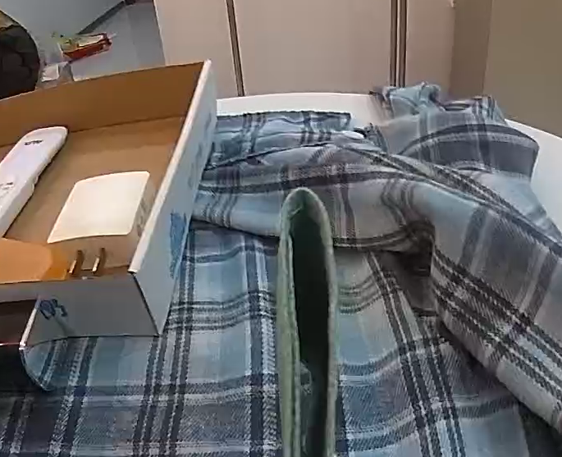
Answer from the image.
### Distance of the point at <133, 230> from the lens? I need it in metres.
0.226 metres

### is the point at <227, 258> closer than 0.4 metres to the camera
Yes

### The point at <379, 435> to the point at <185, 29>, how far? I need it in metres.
1.634 metres

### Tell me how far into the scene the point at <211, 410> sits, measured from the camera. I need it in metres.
0.174 metres

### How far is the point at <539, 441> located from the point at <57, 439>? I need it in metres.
0.179 metres

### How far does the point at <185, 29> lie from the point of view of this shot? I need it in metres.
1.573 metres

